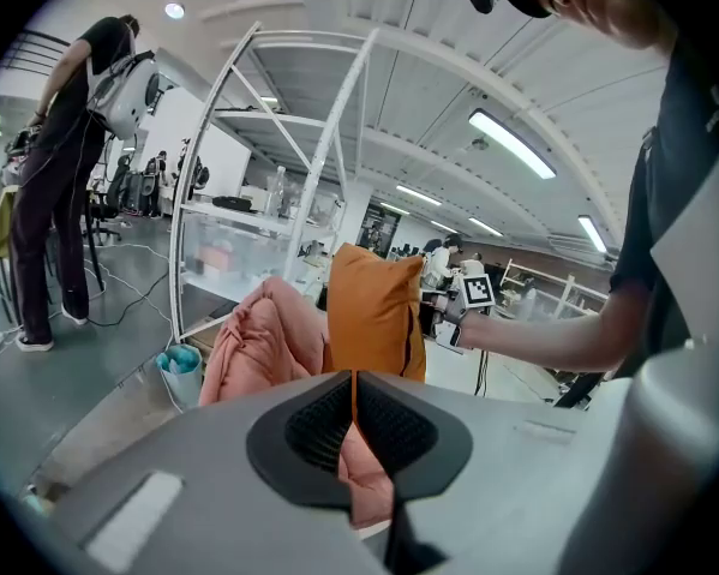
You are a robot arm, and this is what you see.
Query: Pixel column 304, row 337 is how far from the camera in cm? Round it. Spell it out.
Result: Fifty-nine centimetres.
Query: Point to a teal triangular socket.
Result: Not in view.
